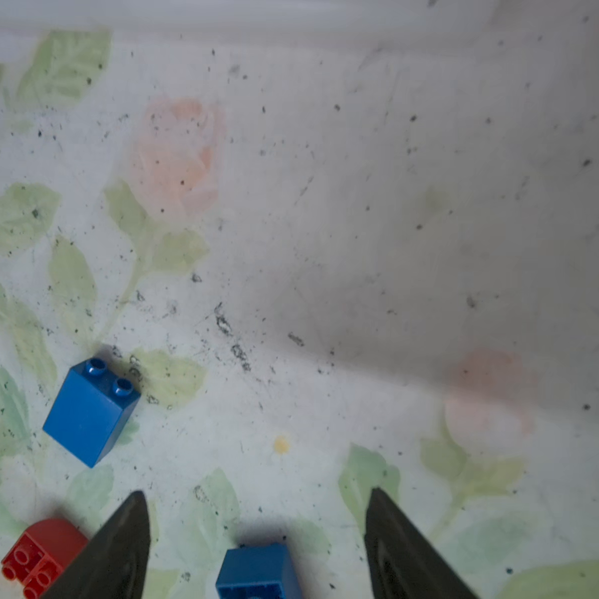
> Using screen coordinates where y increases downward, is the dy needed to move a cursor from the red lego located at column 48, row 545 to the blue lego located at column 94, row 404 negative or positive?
negative
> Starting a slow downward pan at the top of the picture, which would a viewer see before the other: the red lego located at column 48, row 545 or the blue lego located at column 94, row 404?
the blue lego
